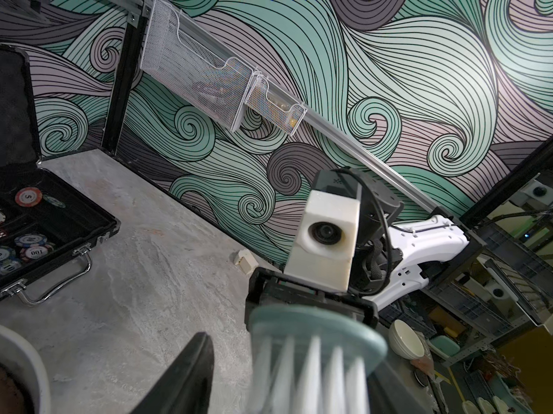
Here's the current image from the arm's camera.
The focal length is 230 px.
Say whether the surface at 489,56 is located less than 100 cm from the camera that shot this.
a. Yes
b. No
a
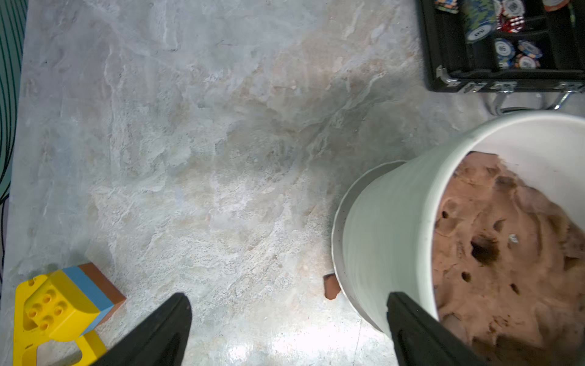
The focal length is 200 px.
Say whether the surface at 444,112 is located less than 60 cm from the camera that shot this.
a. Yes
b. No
a
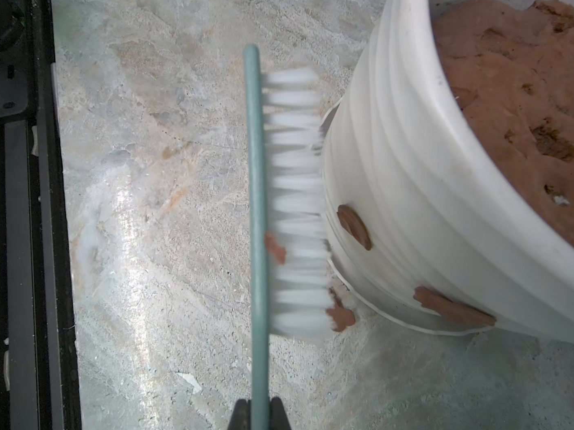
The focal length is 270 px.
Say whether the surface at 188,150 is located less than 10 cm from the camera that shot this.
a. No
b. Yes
a
